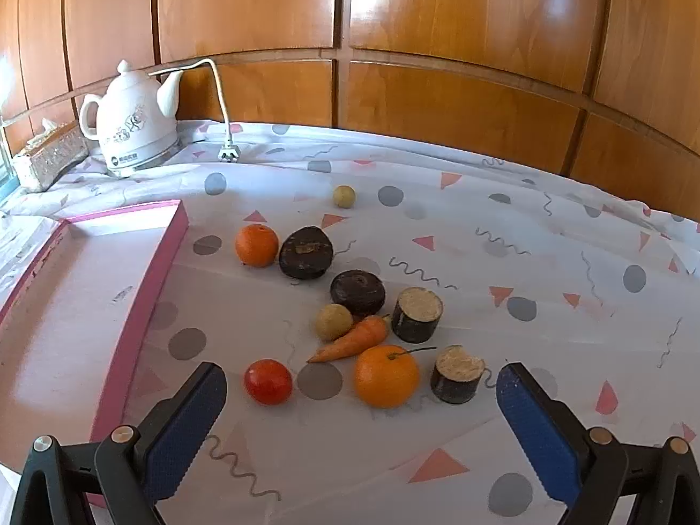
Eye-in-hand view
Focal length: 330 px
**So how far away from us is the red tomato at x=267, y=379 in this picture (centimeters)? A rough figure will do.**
Approx. 18 cm.

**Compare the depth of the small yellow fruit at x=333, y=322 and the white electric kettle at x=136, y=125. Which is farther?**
The white electric kettle.

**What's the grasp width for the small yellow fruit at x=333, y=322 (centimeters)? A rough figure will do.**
Approx. 3 cm.

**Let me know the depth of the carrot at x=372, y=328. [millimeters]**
Approx. 228 mm.

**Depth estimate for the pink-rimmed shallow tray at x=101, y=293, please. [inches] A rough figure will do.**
Approx. 10 in.

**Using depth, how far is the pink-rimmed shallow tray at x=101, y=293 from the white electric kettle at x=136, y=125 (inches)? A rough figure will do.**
Approx. 13 in.

